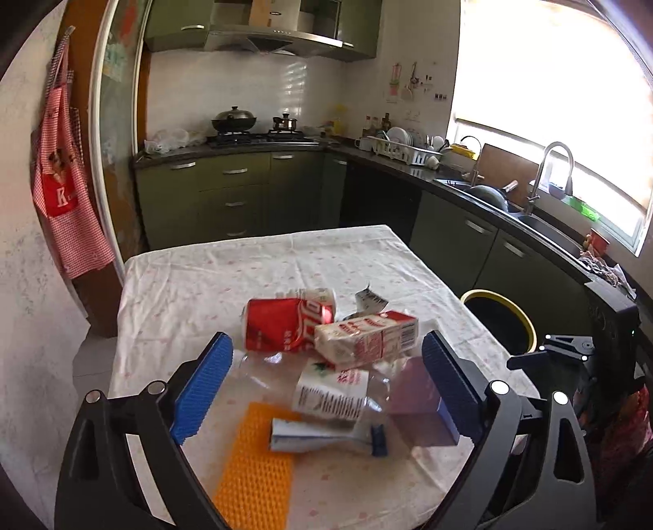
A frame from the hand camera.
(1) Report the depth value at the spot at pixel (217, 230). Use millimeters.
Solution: 1549mm
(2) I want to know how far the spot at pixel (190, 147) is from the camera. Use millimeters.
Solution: 1351mm
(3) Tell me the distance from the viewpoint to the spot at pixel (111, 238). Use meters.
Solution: 0.706m
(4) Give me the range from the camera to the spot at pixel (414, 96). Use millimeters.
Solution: 1425mm
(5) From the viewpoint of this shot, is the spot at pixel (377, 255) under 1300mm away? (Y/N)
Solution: Y
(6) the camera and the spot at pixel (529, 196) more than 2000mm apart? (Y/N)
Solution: N
